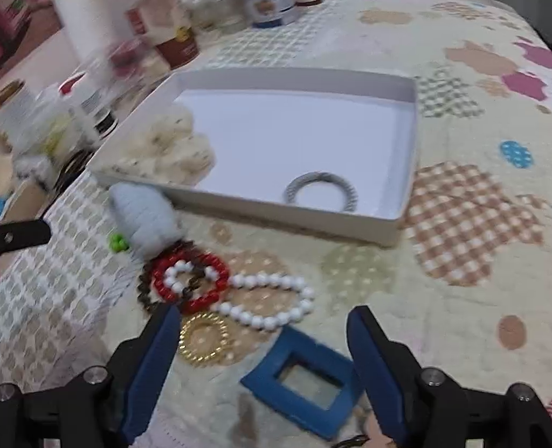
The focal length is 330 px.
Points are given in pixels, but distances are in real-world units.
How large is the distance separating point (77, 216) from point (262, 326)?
10.25 inches

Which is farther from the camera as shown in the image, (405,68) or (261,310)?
(405,68)

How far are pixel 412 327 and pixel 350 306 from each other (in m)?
0.05

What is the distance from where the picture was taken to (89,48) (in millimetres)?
450

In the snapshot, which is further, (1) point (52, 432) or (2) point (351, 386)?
(2) point (351, 386)

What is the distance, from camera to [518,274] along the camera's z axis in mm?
204

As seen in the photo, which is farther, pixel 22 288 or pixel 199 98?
pixel 199 98

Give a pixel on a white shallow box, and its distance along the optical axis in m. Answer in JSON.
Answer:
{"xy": [410, 159], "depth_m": 0.268}

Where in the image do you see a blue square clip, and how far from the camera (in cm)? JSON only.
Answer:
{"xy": [302, 379], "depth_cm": 19.6}

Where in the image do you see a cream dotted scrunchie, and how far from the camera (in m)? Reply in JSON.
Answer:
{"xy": [178, 148], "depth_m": 0.314}

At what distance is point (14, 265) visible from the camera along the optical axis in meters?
0.31

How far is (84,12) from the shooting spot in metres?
0.40

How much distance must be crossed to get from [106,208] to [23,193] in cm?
14.4

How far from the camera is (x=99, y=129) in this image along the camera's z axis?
40.2cm

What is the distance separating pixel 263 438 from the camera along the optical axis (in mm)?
176

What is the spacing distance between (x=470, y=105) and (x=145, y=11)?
51.7 cm

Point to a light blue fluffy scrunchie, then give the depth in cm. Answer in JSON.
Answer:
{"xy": [146, 218], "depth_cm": 26.0}

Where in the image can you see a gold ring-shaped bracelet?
(205,339)

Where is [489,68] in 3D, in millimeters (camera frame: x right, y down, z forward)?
(321, -231, 377)

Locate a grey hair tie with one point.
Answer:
(318,191)

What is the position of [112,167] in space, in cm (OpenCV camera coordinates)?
(-16.9, -5.9, 31.0)

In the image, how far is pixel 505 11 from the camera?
535mm

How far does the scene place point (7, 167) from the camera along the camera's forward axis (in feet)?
1.04
